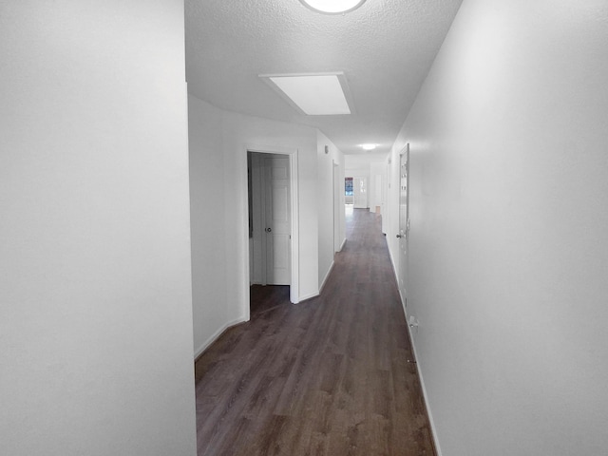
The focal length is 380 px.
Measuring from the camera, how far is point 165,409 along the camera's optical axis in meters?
1.25

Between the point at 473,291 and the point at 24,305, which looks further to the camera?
the point at 473,291

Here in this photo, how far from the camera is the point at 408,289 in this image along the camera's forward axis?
4.21 meters

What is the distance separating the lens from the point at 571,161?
2.65 ft

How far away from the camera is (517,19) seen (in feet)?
3.56

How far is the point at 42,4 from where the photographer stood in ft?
2.61

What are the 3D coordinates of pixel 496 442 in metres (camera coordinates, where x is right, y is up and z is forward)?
(0.65, -0.72, 1.27)

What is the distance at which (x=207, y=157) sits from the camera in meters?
3.68

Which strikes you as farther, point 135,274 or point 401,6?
point 401,6

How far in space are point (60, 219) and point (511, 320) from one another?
124 cm

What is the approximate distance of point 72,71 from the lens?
0.87 meters

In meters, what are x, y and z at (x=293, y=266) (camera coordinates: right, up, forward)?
(-0.14, -0.51, 5.01)

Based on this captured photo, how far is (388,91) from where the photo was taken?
328 centimetres

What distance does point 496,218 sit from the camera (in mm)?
1271

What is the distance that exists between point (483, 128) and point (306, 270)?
3923 millimetres

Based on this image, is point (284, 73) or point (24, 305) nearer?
point (24, 305)

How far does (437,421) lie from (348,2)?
2.33 metres

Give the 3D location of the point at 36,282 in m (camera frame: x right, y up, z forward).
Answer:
(-0.55, -0.11, 0.77)

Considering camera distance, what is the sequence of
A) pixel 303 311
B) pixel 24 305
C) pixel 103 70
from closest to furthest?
pixel 24 305 < pixel 103 70 < pixel 303 311

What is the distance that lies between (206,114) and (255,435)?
279cm

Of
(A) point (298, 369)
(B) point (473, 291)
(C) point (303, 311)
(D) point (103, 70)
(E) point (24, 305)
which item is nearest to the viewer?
(E) point (24, 305)

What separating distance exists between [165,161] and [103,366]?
0.64 m

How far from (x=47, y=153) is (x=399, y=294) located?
5200 millimetres
